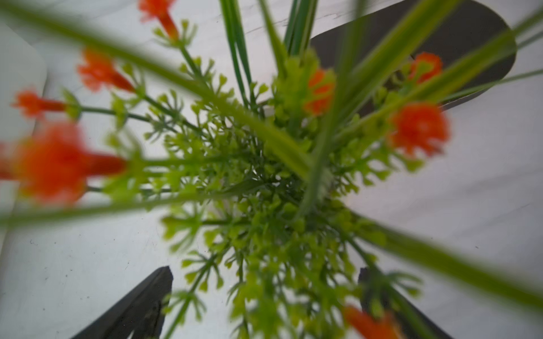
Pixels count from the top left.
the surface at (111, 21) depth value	27.2 cm.
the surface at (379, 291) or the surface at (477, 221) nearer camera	The surface at (379, 291).
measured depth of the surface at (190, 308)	15.9 cm.
